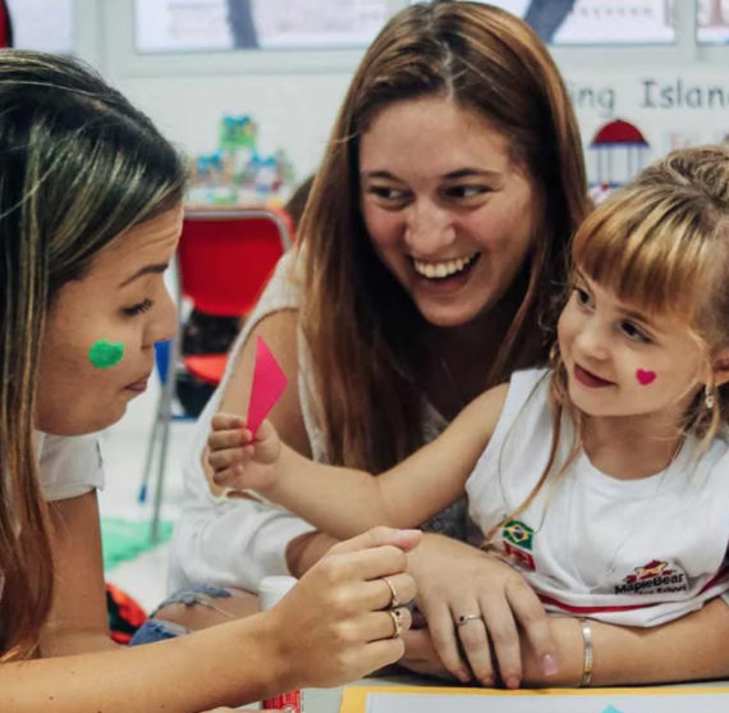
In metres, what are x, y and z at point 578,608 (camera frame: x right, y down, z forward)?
(0.21, 0.25, 1.35)

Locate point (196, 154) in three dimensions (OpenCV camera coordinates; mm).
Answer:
(-743, -893, 6187)

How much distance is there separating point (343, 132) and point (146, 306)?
58 cm

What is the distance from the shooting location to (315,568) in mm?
950

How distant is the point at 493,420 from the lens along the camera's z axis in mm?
1465

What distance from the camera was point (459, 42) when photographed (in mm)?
1567

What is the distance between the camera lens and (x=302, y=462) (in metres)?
1.44

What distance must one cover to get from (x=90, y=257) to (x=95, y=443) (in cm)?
27

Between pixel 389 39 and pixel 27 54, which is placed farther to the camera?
pixel 389 39

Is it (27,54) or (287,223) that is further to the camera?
(287,223)

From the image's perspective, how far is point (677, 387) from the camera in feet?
4.51

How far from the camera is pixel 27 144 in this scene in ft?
3.33

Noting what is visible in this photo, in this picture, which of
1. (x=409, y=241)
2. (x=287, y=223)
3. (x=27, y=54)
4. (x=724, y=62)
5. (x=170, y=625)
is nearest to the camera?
(x=27, y=54)

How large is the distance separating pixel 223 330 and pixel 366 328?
2.80 meters

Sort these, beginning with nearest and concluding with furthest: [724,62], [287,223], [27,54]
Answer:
1. [27,54]
2. [287,223]
3. [724,62]

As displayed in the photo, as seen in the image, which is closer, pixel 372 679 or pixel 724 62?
pixel 372 679

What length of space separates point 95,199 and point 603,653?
2.00ft

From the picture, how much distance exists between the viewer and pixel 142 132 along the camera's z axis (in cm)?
110

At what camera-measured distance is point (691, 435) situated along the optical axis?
4.60 feet

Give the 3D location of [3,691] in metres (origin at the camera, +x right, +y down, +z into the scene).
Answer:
(-0.25, 0.23, 0.96)

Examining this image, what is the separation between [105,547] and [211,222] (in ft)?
3.09

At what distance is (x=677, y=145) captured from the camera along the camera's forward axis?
573 centimetres

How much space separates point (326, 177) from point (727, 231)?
0.47m
